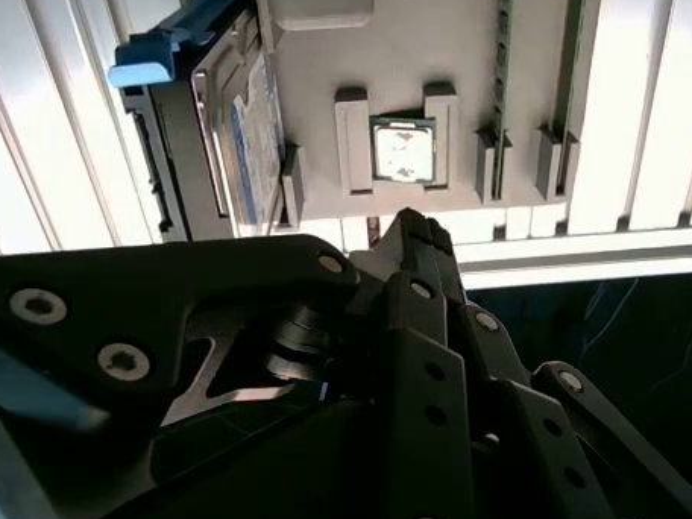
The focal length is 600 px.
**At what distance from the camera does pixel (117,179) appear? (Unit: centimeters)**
36.3 cm.

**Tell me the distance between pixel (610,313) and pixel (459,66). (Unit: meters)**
1.304 m.

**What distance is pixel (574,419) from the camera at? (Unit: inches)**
4.2 in.

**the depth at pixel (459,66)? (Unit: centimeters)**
32.0 cm.

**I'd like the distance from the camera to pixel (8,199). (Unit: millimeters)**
370 mm.

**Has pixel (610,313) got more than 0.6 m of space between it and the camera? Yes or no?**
Yes.

